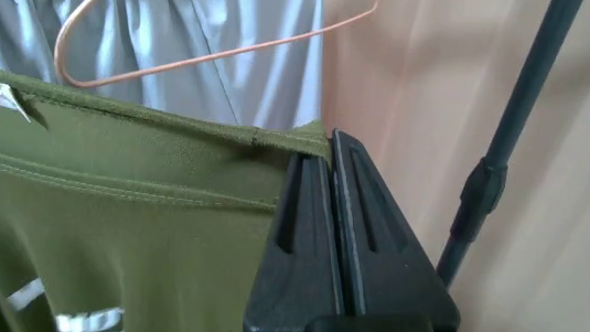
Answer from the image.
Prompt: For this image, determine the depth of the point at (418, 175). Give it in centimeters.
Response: 63.2 centimeters.

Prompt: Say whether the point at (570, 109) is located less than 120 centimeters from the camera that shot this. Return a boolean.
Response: True

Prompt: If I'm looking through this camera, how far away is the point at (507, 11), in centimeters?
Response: 45.3 centimeters.

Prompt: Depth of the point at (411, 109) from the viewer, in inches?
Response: 22.4 inches.

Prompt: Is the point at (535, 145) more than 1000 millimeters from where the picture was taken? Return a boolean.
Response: False

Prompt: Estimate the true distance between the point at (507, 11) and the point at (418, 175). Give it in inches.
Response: 11.4 inches.

